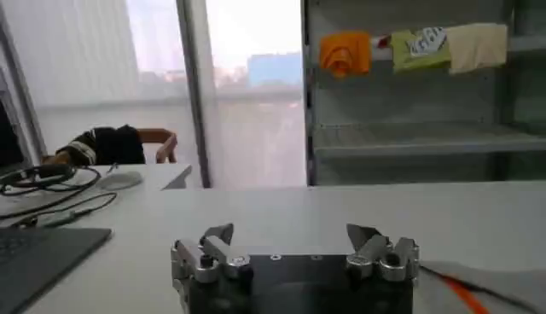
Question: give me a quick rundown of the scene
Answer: The gripper is over a white table, with part of a dark laptop and some tangled black cables on the left. Behind it are windows with sheer blinds, a wooden chair back and someone's dark-sleeved arm. On the right, a grey metal shelving unit has orange, yellow-green and beige cloth items draped over a shelf edge.

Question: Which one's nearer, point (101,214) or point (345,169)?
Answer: Weighing point (101,214) against point (345,169) for camera distance, the nearer is point (101,214).

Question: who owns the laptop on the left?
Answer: I can't tell who owns it from a photo.

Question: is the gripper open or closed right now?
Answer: It's open, with a wide gap between the two jaws.

